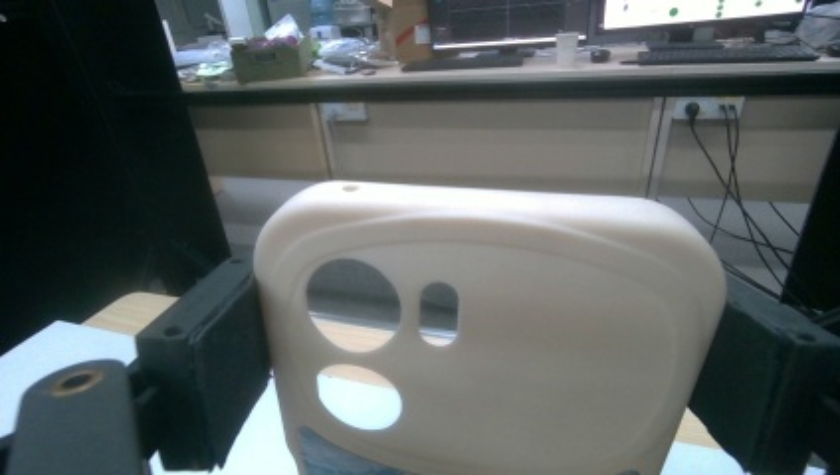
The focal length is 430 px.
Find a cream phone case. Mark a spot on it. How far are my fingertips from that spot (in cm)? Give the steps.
Where the fingertips would meet: at (453, 262), depth ~ 11.2 cm
Cream phone case: at (490, 335), depth ~ 7.7 cm
Forward = object depth - fingertip depth = 7.7 - 11.2 = -3.5 cm
Right of the fingertips ~ 0.4 cm
Down from the fingertips ~ 1.1 cm
Straight-line distance = sqrt(forward**2 + right**2 + down**2) = sqrt((-3.5)**2 + 0.4**2 + 1.1**2) = 3.7 cm
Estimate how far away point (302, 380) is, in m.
0.09
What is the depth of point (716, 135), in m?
1.28
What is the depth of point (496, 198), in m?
0.07
